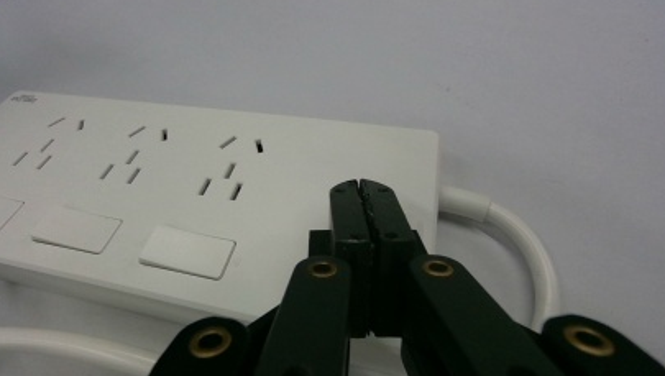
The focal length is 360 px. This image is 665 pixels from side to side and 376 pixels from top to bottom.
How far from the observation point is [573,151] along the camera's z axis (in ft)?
0.519

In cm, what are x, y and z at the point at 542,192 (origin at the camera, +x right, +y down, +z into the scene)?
(8.6, 0.2, 14.6)

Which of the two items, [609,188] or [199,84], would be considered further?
[199,84]

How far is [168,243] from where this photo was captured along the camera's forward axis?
0.113 m

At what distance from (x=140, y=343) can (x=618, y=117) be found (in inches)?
8.87

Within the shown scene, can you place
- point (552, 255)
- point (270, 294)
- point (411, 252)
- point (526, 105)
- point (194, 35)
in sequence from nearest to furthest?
point (411, 252) < point (270, 294) < point (552, 255) < point (526, 105) < point (194, 35)

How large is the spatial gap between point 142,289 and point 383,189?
7.8 cm

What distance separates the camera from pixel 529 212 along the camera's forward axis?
0.460 ft

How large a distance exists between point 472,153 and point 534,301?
6.9 centimetres

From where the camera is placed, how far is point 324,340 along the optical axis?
0.054m

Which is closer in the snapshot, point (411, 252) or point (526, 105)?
point (411, 252)

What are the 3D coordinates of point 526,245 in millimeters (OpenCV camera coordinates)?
(67, 20, 124)

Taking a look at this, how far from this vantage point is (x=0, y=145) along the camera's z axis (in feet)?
0.499

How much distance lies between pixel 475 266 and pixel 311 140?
0.077 m

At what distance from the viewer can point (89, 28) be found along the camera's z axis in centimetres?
26.5

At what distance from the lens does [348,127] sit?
14.2 centimetres

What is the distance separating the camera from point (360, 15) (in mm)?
248

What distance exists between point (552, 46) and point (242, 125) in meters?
0.187

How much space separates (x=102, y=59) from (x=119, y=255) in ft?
0.604

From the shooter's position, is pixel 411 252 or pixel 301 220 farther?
pixel 301 220

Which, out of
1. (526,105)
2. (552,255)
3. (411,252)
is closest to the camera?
(411,252)

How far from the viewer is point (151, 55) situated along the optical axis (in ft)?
0.772

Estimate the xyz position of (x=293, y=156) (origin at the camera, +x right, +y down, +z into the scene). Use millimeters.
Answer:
(-15, -12, 135)
